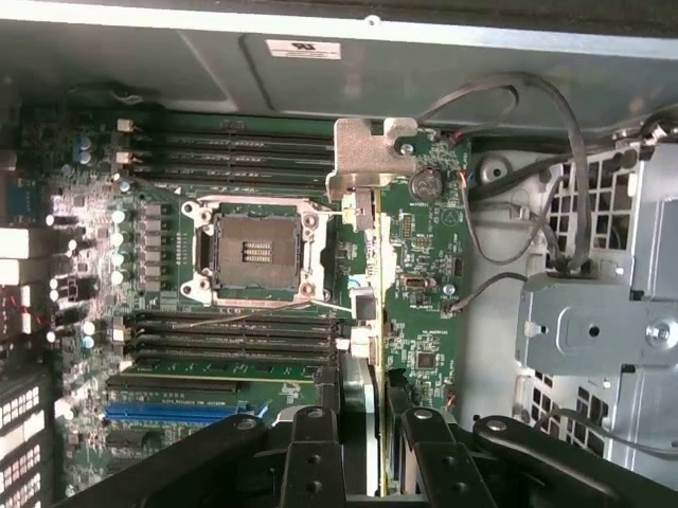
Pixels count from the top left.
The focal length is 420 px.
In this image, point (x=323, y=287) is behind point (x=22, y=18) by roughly 14.6 cm.
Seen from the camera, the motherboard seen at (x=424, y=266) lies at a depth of 29.1 cm.
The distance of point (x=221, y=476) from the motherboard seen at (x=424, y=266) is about 22.3 cm.
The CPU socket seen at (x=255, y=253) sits 28.5 cm from the camera.
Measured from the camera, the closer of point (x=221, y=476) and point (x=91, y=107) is point (x=221, y=476).
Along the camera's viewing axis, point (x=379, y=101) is 24.1 cm out.
